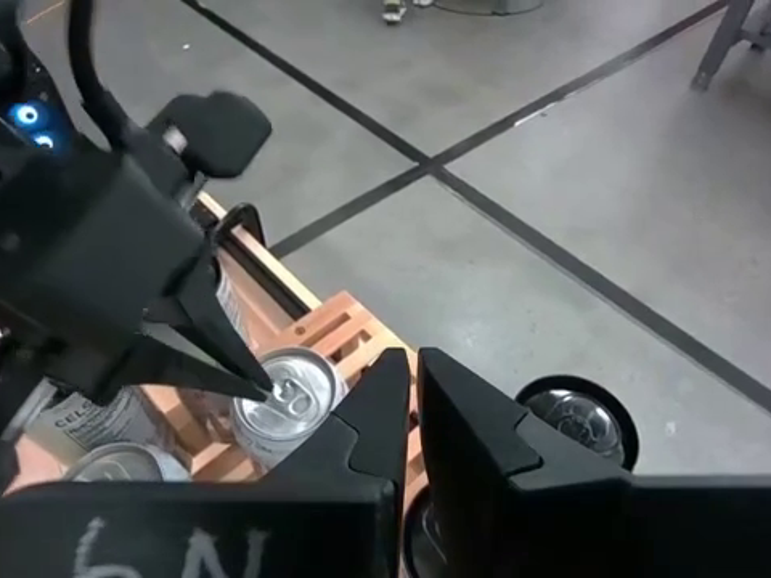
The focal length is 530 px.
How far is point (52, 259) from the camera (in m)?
0.13
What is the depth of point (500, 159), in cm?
217.5
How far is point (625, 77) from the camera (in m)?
2.54
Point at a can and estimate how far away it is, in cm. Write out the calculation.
Position in the image: (275, 424)
Edges: (238, 444), (323, 358)
Span in the image = sqrt((323 - 238)^2 + (444 - 358)^2) = 121 px
True span: about 6.2 cm
Distance = focal length * true span / span in the image = 530 * 6.2 / 121 = 27.2 cm
